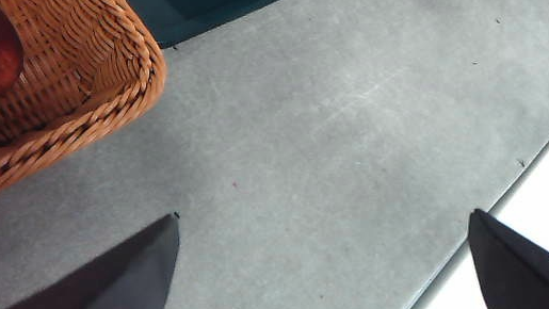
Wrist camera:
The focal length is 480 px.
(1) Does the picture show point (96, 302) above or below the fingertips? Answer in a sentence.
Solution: In the picture, point (96, 302) is below the fingertips.
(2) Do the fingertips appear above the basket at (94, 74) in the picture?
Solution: No.
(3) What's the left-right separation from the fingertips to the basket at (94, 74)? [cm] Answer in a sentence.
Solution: The left/right gap between the gripper fingers and the basket measures 14.6 centimeters left.
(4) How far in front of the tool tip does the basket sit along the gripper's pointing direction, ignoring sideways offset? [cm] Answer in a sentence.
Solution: Along the tool axis, the basket sits beyond the tool tip by 18.8 centimeters.
